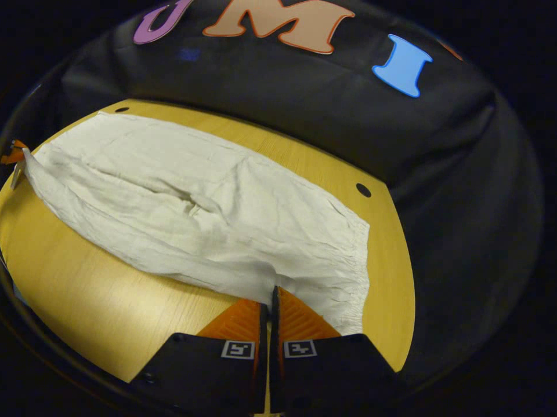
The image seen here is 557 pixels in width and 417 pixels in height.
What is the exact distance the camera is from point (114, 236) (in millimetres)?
160

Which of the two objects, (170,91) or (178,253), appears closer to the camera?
(178,253)

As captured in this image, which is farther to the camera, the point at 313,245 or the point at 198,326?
the point at 313,245

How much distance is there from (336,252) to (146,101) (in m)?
0.850

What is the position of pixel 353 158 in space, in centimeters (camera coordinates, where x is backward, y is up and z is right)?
(-57.2, 18.9, 25.3)

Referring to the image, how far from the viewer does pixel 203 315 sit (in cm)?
16.3

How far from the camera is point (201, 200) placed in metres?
0.268

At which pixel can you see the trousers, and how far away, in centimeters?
(196, 215), 24.9 centimeters

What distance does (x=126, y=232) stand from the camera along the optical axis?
0.569ft

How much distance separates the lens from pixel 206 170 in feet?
1.084

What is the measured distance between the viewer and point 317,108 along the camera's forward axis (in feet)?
1.500

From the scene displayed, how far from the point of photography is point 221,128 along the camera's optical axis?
0.470 metres

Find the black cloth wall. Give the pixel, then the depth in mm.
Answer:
(272, 116), 500 mm

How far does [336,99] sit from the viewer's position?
426 millimetres

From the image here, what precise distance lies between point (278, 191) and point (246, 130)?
0.294 metres

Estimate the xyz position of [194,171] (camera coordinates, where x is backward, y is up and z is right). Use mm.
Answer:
(-315, 79, -155)

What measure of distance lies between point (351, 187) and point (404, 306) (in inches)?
14.95

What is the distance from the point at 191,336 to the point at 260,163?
38.3 centimetres

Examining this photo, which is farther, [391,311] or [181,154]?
[181,154]

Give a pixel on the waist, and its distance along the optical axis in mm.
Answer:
(354, 266), 288 mm
